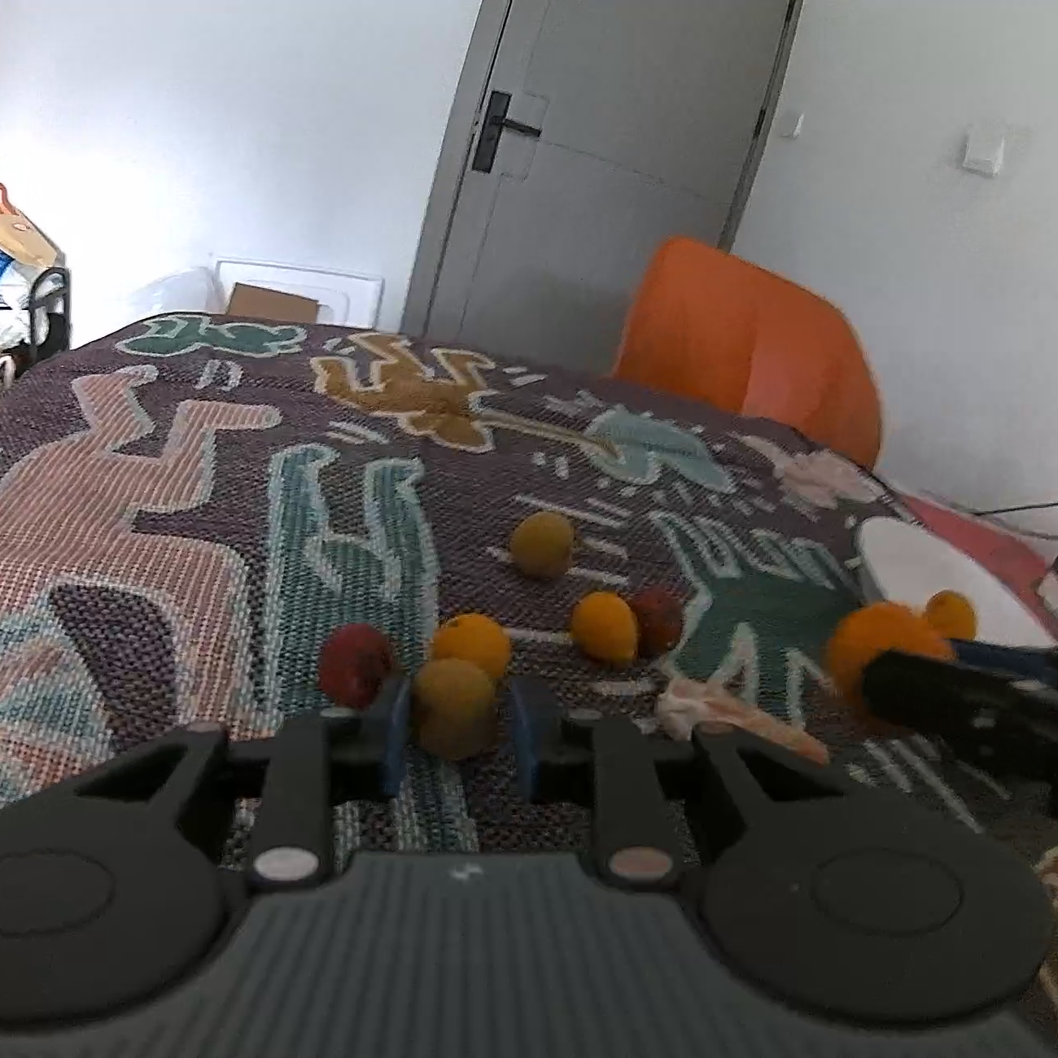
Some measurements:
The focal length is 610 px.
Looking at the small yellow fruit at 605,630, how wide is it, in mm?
24 mm

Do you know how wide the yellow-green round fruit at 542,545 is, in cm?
2.5 cm

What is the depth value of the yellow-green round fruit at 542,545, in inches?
9.3 in

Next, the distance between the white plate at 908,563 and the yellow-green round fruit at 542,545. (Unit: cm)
26.5 cm

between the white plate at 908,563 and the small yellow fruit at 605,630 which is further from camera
The white plate

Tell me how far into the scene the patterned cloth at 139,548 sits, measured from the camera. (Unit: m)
0.196 m

